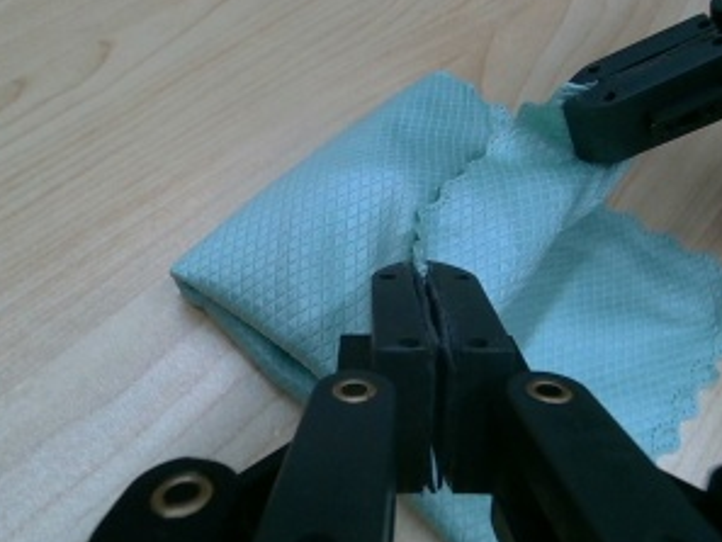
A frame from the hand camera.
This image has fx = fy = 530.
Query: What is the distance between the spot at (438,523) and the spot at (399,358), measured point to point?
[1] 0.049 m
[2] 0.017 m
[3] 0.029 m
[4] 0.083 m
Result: 1
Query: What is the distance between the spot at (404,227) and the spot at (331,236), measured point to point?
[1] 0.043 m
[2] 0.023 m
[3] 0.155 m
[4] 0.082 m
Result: 2
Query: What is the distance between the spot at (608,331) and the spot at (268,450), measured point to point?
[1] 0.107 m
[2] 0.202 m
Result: 1
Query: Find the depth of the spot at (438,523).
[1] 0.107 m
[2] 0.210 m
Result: 1
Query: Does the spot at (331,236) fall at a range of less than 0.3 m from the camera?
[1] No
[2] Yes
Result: 2
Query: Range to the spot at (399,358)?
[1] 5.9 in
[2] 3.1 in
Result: 2
